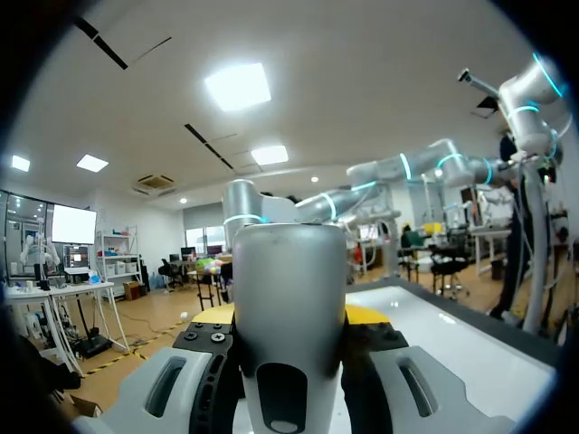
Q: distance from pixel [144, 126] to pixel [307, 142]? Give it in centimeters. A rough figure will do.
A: Best guess: 259 cm.
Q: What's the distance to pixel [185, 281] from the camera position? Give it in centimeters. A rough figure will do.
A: It's 451 cm away.
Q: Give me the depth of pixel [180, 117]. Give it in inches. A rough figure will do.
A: I'd estimate 71 in.
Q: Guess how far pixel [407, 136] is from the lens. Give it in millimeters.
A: The camera is 2878 mm from pixel [407, 136].
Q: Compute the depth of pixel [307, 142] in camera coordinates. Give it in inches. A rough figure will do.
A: About 122 in.
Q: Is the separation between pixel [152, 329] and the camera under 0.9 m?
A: No
